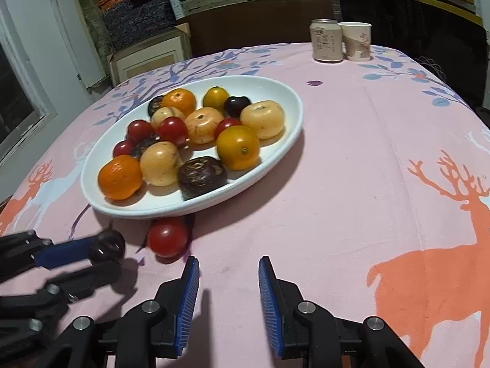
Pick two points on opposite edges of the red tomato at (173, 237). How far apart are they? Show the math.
Real size ≈ 3.0 cm
Edge pixels: (147, 237), (188, 237)
Apparent size = 188 - 147 = 41 px
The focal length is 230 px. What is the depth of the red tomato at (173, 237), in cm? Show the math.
Depth = focal length · real size / apparent size = 230 · 3.0 / 41 = 16.8 cm
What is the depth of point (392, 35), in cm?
72.7
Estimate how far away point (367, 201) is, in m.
0.160
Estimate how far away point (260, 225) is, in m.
0.172
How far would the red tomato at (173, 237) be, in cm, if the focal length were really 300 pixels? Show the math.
Depth = focal length · real size / apparent size = 300 · 3.0 / 41 = 22.0 cm
